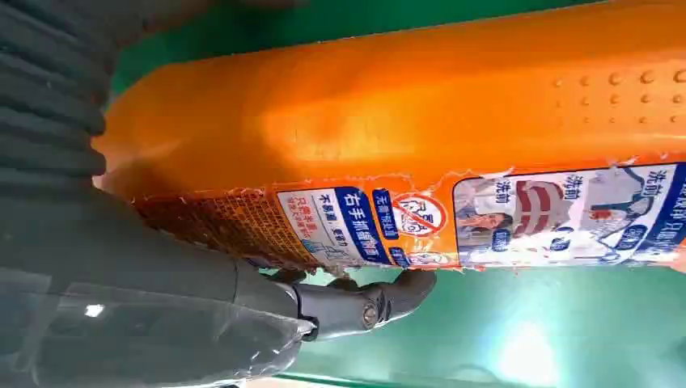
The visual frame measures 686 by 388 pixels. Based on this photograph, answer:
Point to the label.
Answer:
[484,222]

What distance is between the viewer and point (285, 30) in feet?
0.440

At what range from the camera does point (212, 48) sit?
0.146 m

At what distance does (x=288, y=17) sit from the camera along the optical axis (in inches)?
5.12

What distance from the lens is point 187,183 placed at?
102mm

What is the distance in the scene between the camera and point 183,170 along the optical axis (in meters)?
0.102

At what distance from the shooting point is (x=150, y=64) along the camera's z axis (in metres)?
0.157

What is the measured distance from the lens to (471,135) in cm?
7.7

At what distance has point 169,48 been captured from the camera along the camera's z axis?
14.9 cm
